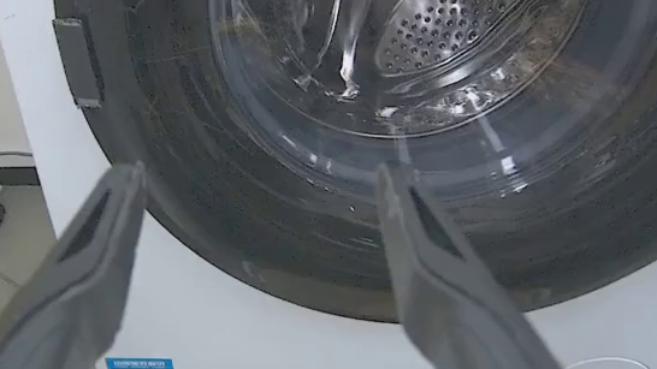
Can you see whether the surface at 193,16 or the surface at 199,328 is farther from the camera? The surface at 199,328 is more distant.
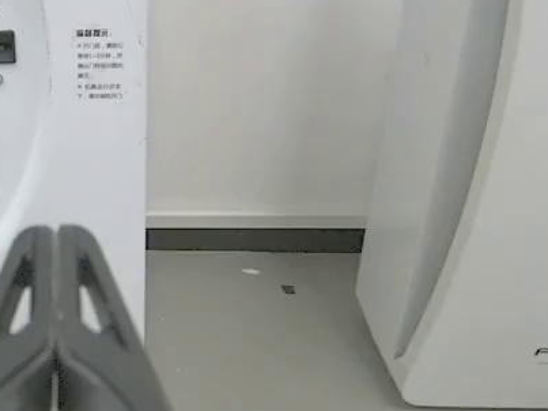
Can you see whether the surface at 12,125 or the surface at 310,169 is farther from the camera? The surface at 310,169 is more distant.
